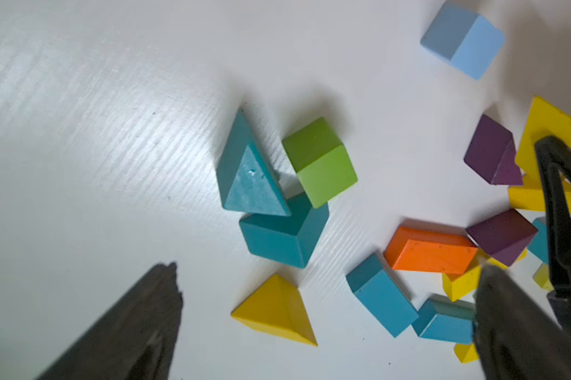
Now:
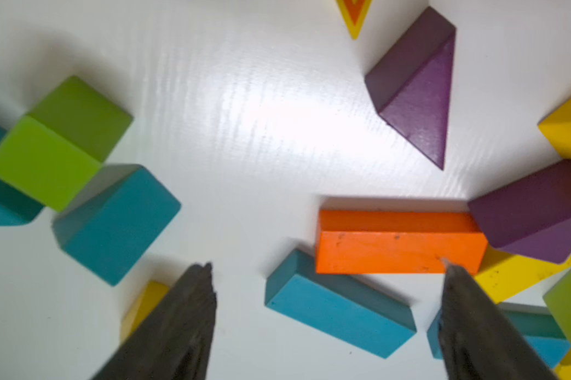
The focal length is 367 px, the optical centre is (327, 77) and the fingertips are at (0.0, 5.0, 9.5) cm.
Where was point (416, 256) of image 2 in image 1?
[442, 260]
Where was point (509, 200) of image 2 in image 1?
[486, 230]
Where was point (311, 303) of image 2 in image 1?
[378, 291]
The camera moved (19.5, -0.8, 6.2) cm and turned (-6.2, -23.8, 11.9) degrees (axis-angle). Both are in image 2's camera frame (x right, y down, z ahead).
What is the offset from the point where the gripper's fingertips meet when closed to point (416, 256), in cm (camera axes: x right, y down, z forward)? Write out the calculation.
Same point in image 1: (442, 260)
Lens distortion: small
Corrected for the turn = (442, 260) rotated by (6.2, 23.8, -11.9) degrees = (680, 205)
Shift in x = 680 - 416 = 264 px
Pixels from centre = 680 - 327 = 353 px
Depth = (focal length · move right - pixels from centre · move ahead) / shift = (367 · 19.5 - 353 · 6.2) / 264 = (7156.5 - 2188.6) / 264 = 4967.9 / 264 = 18.8 cm
Right of the camera ≈ 4.5 cm
Down from the camera ≈ 8.6 cm
Offset = (right, down, depth) - fingertips = (4.5, 8.6, 18.8) - (0.0, 5.0, 9.5) = (4.5, 3.6, 9.3) cm
Between the fingers? no
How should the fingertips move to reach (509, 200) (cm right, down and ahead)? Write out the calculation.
Same point in image 1: (486, 230)
Lens distortion: small
Corrected for the turn = (486, 230) rotated by (6.2, 23.8, -11.9) degrees = (748, 165)
Shift in x = 748 - 509 = 239 px
Pixels from centre = 748 - 327 = 421 px
Depth = (focal length · move right - pixels from centre · move ahead) / shift = (367 · 19.5 - 421 · 6.2) / 239 = (7156.5 - 2610.2) / 239 = 4546.3 / 239 = 19.0 cm
Right of the camera ≈ 9.4 cm
Down from the camera ≈ 6.0 cm
Offset = (right, down, depth) - fingertips = (9.4, 6.0, 19.0) - (0.0, 5.0, 9.5) = (9.4, 1.0, 9.5) cm
Between the fingers? no
